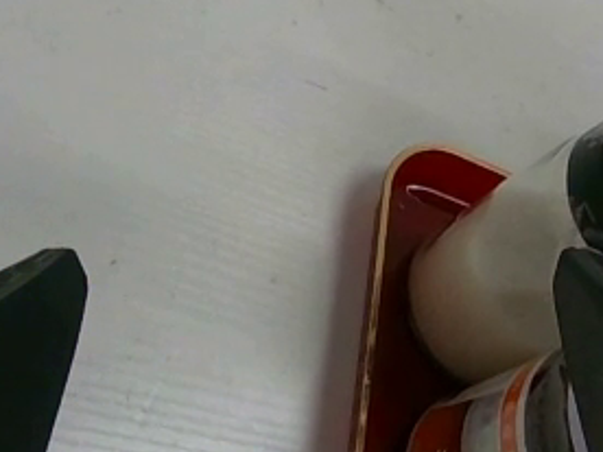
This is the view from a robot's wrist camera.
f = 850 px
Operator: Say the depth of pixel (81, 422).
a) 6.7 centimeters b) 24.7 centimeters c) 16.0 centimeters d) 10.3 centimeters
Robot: b)
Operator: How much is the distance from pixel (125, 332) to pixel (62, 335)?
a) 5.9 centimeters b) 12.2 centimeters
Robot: b)
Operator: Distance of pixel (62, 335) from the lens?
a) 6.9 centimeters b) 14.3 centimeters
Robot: b)
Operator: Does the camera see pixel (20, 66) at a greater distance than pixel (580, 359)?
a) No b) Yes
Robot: b)
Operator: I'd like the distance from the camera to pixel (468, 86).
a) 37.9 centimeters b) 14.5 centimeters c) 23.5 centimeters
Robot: a)
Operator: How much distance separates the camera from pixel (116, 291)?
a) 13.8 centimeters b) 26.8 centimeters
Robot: b)
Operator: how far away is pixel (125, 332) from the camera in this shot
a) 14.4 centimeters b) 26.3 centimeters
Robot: b)
